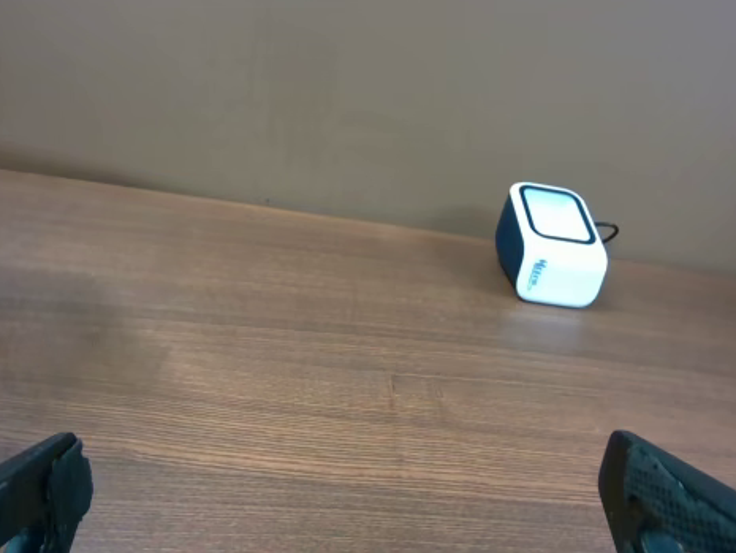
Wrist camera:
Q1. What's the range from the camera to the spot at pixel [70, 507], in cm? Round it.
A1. Depth: 9 cm.

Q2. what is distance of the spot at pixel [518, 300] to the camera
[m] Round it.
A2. Close to 0.53 m.

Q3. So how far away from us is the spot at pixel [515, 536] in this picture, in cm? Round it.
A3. Roughly 29 cm.

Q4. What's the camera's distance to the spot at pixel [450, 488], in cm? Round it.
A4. About 31 cm from the camera.

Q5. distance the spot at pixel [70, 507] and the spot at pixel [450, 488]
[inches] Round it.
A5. Close to 10 in.

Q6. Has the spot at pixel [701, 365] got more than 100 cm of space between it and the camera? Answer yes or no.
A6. No

